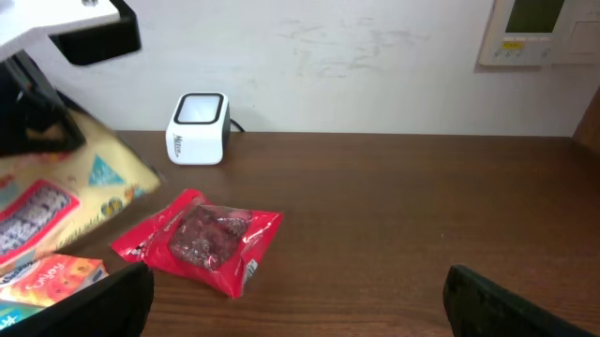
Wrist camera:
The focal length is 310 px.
Q1. What is the current distance between the fingertips and the red snack bag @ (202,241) in mm? Roughly is fine.
A1. 217 millimetres

